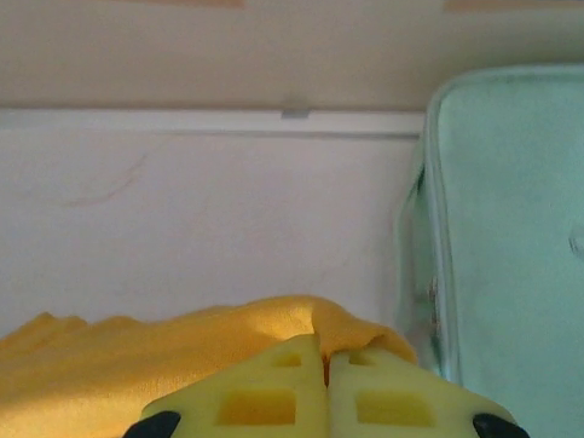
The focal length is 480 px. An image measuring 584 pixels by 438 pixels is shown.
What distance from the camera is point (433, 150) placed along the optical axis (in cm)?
29.9

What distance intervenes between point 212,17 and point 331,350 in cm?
28.6

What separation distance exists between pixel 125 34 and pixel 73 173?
0.13m

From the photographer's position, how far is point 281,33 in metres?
0.33

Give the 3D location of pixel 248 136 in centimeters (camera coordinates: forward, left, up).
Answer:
(40.9, 3.7, 7.2)

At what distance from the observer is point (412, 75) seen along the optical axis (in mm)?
363

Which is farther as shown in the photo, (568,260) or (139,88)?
(139,88)

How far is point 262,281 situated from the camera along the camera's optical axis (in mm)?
370

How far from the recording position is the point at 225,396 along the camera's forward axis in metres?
0.07

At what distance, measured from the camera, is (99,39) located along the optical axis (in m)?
0.34

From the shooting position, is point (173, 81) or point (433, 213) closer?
point (433, 213)

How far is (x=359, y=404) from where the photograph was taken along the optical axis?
0.07m

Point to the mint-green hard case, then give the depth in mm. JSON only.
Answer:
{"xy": [564, 251], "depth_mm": 280}

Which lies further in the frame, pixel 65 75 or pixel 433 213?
pixel 65 75

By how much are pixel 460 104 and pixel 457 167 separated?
0.05 m

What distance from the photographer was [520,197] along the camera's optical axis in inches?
11.40

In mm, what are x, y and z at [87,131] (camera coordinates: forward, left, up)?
(419, 178, 77)

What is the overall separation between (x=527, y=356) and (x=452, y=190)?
0.340 feet
